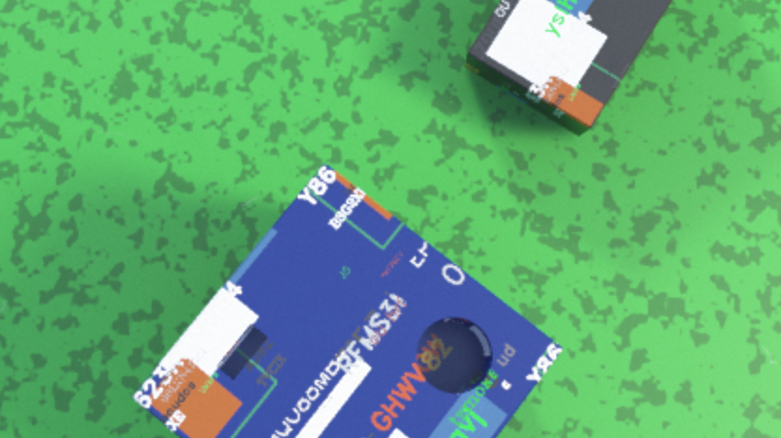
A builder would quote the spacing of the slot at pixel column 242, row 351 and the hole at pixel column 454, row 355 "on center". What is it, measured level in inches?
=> 2.0 inches.
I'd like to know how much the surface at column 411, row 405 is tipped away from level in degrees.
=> 0°.
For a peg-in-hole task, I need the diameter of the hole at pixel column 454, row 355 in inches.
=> 0.7 inches.
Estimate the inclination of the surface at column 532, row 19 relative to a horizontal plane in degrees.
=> 11°.
